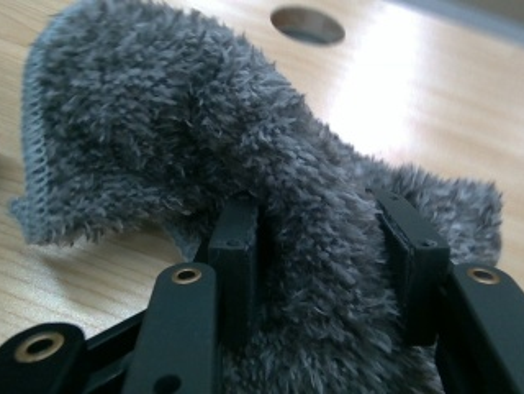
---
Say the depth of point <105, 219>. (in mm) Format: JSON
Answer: {"value_mm": 92}
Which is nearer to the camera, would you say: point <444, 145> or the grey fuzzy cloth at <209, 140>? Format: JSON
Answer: {"value": "grey fuzzy cloth at <209, 140>"}
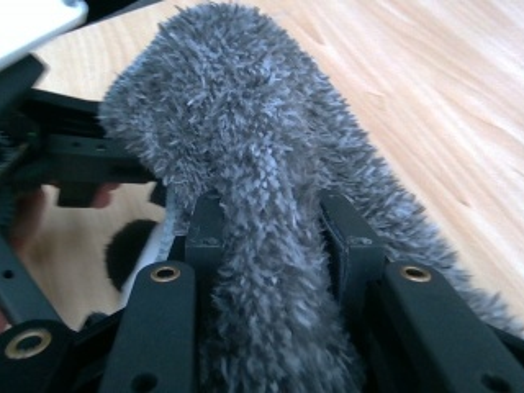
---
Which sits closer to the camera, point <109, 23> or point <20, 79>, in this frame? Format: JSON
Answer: {"value": "point <20, 79>"}
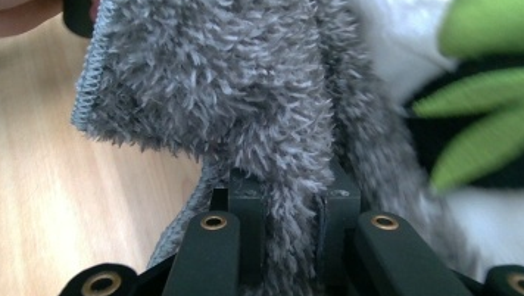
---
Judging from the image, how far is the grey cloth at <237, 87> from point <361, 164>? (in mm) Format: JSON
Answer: {"value_mm": 43}
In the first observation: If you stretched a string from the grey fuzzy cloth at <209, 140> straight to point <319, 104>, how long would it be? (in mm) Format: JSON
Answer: {"value_mm": 105}
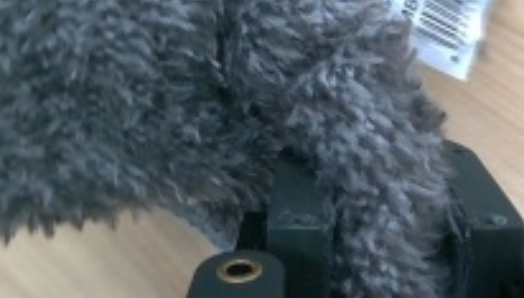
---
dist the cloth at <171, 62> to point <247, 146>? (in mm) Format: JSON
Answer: {"value_mm": 20}
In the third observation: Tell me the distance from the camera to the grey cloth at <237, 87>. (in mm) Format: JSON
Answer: {"value_mm": 81}
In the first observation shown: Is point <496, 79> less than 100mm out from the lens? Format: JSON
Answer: {"value": false}
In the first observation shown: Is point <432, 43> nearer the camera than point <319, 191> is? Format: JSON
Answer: {"value": false}
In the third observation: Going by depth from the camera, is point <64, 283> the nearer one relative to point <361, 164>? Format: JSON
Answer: {"value": false}
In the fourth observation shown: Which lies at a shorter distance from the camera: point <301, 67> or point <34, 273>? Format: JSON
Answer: {"value": "point <301, 67>"}
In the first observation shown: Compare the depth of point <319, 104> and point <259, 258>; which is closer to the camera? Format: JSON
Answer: {"value": "point <259, 258>"}
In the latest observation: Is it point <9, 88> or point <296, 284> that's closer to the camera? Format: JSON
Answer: {"value": "point <296, 284>"}
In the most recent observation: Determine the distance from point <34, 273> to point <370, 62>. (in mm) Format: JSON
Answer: {"value_mm": 161}
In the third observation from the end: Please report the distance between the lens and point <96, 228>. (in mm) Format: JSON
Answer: {"value_mm": 237}
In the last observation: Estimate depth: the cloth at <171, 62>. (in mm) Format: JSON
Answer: {"value_mm": 98}
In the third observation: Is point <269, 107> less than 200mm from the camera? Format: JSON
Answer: {"value": true}
